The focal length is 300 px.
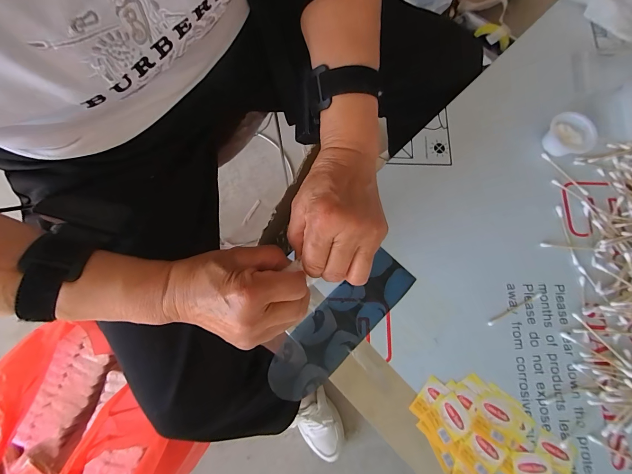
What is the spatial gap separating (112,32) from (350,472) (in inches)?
35.35

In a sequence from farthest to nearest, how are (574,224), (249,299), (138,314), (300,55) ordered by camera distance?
(574,224)
(300,55)
(138,314)
(249,299)

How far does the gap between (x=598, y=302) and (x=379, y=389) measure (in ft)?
0.874

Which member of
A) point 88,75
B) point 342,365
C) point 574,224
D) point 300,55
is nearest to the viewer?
point 88,75

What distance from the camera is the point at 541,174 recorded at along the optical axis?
37.7 cm

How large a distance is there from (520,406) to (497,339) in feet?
0.228

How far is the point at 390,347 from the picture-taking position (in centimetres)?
33.1

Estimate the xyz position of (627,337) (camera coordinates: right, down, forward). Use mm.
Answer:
(344, 111, 332)

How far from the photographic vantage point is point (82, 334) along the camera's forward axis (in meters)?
0.538

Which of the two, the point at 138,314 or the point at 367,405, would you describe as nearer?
the point at 138,314

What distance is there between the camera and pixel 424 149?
1.248ft

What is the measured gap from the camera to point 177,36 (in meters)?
0.177

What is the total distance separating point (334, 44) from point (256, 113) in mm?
204

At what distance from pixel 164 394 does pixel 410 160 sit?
381mm

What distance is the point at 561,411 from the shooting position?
0.320 meters

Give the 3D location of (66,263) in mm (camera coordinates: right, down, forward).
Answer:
(-177, 19, 210)

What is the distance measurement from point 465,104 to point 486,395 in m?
0.385

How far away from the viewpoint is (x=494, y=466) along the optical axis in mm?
306

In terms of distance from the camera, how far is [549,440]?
313mm

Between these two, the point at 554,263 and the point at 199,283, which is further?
the point at 554,263

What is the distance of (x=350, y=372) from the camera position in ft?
1.061

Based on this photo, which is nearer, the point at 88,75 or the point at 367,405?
the point at 88,75

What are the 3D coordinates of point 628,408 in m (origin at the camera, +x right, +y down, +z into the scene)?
(0.324, 0.178, 0.314)
